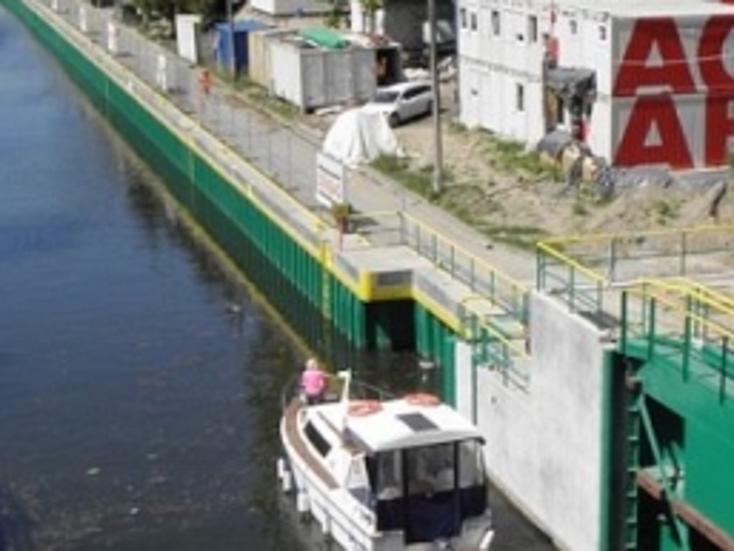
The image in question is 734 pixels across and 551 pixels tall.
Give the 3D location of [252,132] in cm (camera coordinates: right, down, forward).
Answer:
(-367, -459, 5394)

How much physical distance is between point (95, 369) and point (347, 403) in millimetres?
11169

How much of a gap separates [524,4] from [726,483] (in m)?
27.0

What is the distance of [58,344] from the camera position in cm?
3752

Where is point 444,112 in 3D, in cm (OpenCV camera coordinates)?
(247, -515, 5267)

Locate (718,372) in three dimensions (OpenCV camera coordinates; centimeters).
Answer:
(437, 121, 2033)

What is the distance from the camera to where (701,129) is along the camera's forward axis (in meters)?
40.2

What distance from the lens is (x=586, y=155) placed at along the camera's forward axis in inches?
1606

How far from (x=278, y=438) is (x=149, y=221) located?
22.7m

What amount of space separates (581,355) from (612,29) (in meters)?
17.6

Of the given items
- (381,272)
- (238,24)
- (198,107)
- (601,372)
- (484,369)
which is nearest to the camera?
(601,372)

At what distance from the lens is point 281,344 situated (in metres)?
37.5

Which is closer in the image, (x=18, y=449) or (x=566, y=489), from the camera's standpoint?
(x=566, y=489)

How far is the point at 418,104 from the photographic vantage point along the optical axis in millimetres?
52379

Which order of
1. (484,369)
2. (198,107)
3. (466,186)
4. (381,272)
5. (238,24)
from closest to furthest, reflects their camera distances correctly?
(484,369)
(381,272)
(466,186)
(198,107)
(238,24)

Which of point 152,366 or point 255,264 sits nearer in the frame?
point 152,366

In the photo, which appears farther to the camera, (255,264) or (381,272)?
(255,264)

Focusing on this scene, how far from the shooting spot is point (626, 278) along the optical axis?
88.4 ft

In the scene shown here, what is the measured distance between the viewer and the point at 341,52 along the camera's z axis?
57979 millimetres

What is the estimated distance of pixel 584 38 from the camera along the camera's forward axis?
40810 millimetres

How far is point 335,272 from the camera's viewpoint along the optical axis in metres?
35.8

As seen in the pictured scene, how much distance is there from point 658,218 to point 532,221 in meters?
3.34

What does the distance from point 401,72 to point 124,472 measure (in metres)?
33.3
